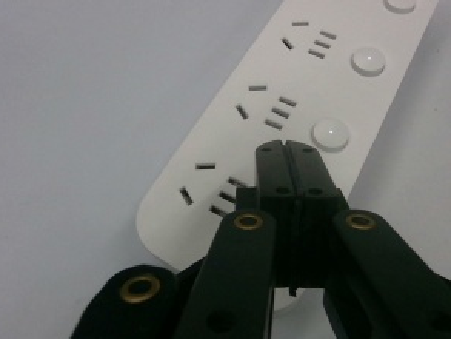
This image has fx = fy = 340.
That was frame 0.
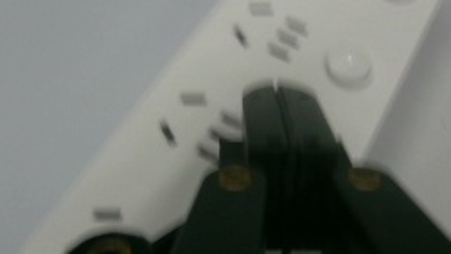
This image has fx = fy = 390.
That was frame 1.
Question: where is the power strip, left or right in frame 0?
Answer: Right

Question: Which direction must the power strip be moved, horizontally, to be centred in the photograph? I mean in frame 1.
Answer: Left

